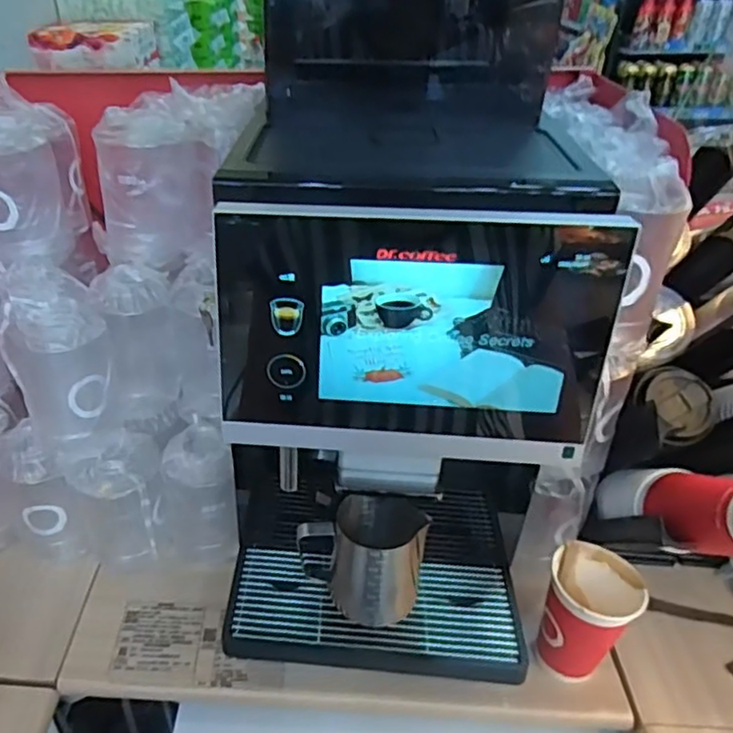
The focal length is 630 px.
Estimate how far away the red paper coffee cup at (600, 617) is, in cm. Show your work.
Endpoints: (625, 559), (539, 658)
Real size ≈ 13.4 cm
Size in the image = √((625 - 539)² + (658 - 559)²) = 131 px
Depth = focal length · real size / size in the image = 630 · 13.4 / 131 = 64.4 cm
